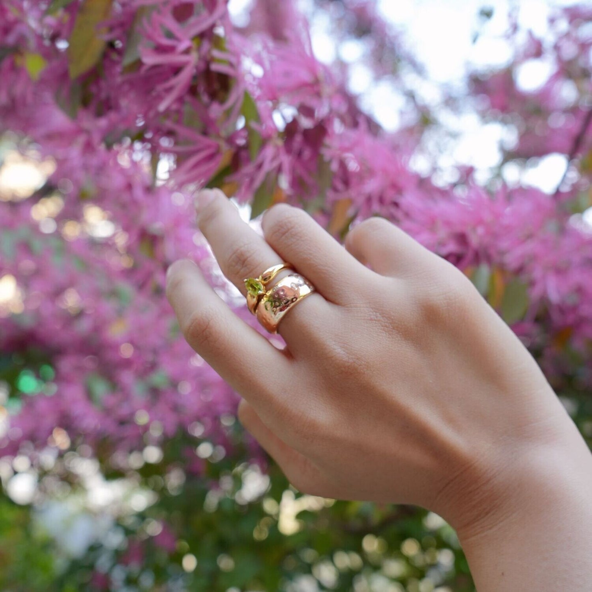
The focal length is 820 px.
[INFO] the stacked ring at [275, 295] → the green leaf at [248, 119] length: 67 mm
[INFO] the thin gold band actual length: 18 mm
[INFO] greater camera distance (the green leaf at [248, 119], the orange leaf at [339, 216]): the orange leaf
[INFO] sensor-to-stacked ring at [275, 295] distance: 248 mm
